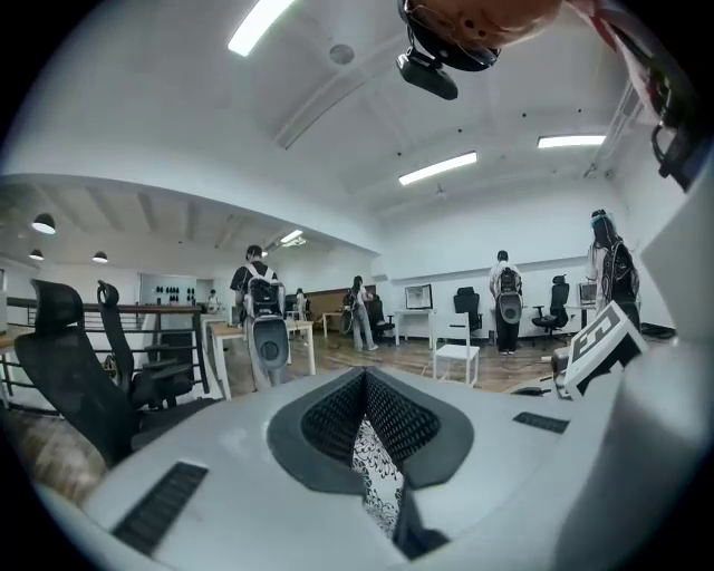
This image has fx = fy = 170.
<question>Of the two, the spot at <431, 347> and the spot at <430, 271>, which is closest to the camera? Use a full sentence.</question>
<answer>Of the spot at <430, 271> and the spot at <431, 347>, the one nearer the lens is the spot at <431, 347>.</answer>
<question>What depth does the camera see the spot at <450, 270> at? (Unit: meters) Roughly is fine. Use a full sentence.</question>
<answer>The z-distance from the camera to the spot at <450, 270> is 3.1 m.</answer>
<question>How far back from the lens is the spot at <221, 261>? (Unit: meters) Roughly is fine. Use a full sentence.</question>
<answer>In camera coordinates, the spot at <221, 261> has a depth of 4.7 m.</answer>
<question>The spot at <329, 216> closer than 2 m to the lens? (yes/no)</question>
<answer>no</answer>
